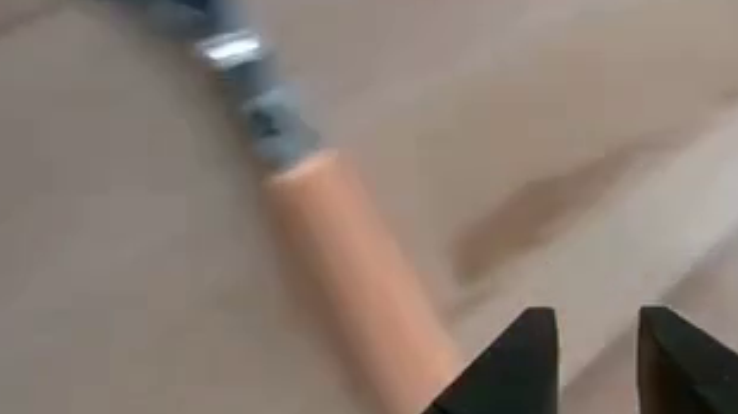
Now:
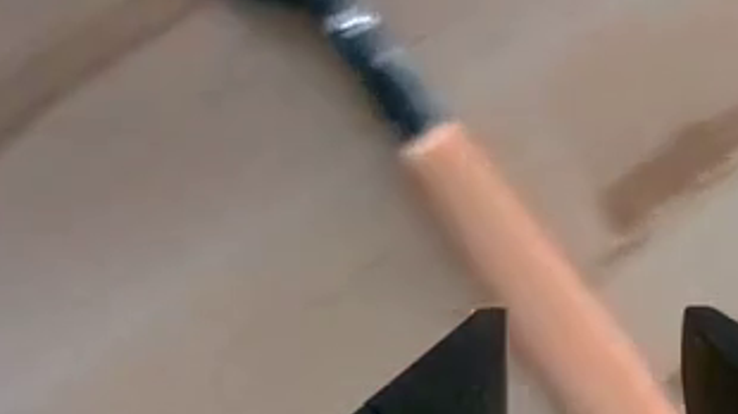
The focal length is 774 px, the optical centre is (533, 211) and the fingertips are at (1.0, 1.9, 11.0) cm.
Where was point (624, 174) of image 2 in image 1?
[472, 227]
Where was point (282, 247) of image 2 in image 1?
[132, 272]
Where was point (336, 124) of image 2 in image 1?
[205, 147]
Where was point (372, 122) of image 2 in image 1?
[242, 148]
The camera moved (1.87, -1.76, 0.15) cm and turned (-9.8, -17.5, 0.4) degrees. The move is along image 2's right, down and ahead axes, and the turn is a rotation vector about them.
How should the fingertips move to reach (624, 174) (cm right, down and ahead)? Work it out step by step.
Same point in image 1: (472, 227)
Lens distortion: small
Without the rotation = (472, 227) rotated by (9.8, 17.5, -0.4) degrees = (713, 91)
Shift in x = 713 − 624 = 89 px
Pixels from centre = 713 − 533 = 180 px
Depth = (focal length × move right − pixels from centre × move ahead) ÷ shift = (774 × 1.87 − 180 × 0.15) ÷ 89 = (1447.38 − 27) ÷ 89 = 1420.38 ÷ 89 = 16.0 cm
Right of the camera = (x − centre x) × depth ÷ focal length = (624 − 533) × 16.0 ÷ 774 = 1.9 cm
Down from the camera = (y − centre y) × depth ÷ focal length = (174 − 211) × 16.0 ÷ 774 = -0.8 cm
Offset = (right, down, depth) − fingertips = (1.9, -0.8, 16.0) − (1.0, 1.9, 11.0) = (0.9, -2.7, 5.0) cm
Is that point where the fingertips would close? no
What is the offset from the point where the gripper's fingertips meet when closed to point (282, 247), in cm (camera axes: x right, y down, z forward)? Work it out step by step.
Same point in image 1: (132, 272)
Lens distortion: small
Without the rotation = (132, 272) rotated by (9.8, 17.5, -0.4) degrees = (398, 141)
Shift in x = 398 − 282 = 116 px
Pixels from centre = 398 − 533 = -135 px
Depth = (focal length × move right − pixels from centre × move ahead) ÷ shift = (774 × 1.87 − (-135) × 0.15) ÷ 116 = (1447.38 − (-20.25)) ÷ 116 = 1467.63 ÷ 116 = 12.7 cm
Right of the camera = (x − centre x) × depth ÷ focal length = (282 − 533) × 12.7 ÷ 774 = -4.1 cm
Down from the camera = (y − centre y) × depth ÷ focal length = (247 − 211) × 12.7 ÷ 774 = 0.6 cm
Offset = (right, down, depth) − fingertips = (-4.1, 0.6, 12.7) − (1.0, 1.9, 11.0) = (-5.1, -1.3, 1.7) cm
Is that point where the fingertips would close? no
